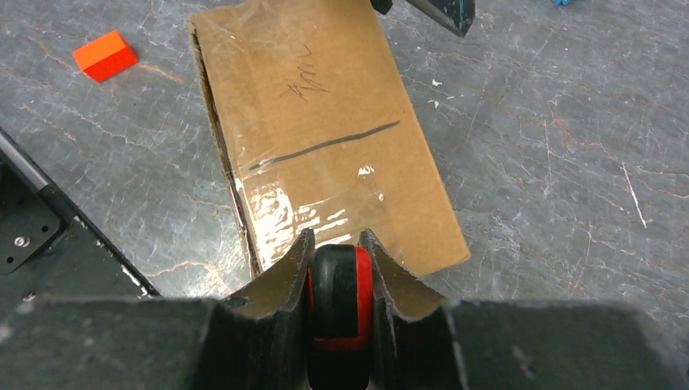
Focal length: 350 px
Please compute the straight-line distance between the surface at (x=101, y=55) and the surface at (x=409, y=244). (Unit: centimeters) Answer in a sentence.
Taking depth into account, the surface at (x=101, y=55) and the surface at (x=409, y=244) are 37.7 centimeters apart.

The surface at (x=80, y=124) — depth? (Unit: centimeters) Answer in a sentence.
From where the picture was taken, the surface at (x=80, y=124) is about 37.2 centimeters away.

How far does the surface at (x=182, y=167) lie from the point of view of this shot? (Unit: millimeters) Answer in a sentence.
From the lens, the surface at (x=182, y=167) is about 362 millimeters away.

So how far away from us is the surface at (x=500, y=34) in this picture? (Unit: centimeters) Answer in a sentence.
The surface at (x=500, y=34) is at a depth of 39.5 centimeters.

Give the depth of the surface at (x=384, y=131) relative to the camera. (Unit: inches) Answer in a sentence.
The depth of the surface at (x=384, y=131) is 7.9 inches.

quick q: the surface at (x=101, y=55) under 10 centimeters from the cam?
No.

